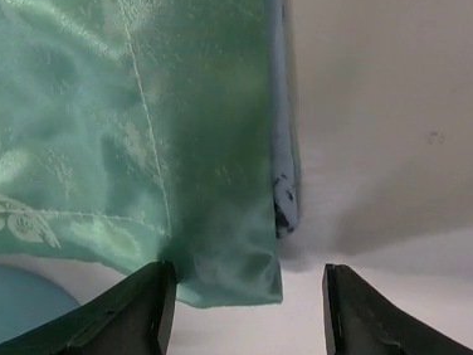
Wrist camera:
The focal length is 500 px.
<question>Would you say the surface at (345, 20) lies more than 16 cm from where the camera is?
[a] No
[b] Yes</question>
<answer>[a]</answer>
<question>Which one is farther, camera-wise: the surface at (61, 300) or the surface at (224, 272)?
[a] the surface at (224, 272)
[b] the surface at (61, 300)</question>
<answer>[b]</answer>
<question>I wonder if the surface at (284, 24) is further away from the camera than the surface at (42, 139).
[a] Yes
[b] No</question>
<answer>[b]</answer>
<question>What's the depth of the surface at (39, 145) in this frame?
[a] 142.8 cm
[b] 67.3 cm
[c] 31.7 cm
[d] 14.9 cm</question>
<answer>[d]</answer>
<question>Give the depth of the surface at (411, 232) relative to the camera.
[a] 77.5 cm
[b] 24.8 cm
[c] 43.9 cm
[d] 14.1 cm</question>
<answer>[d]</answer>
<question>how far between the surface at (39, 145) and the surface at (42, 139)
Give it in cm.</question>
<answer>0.3 cm</answer>
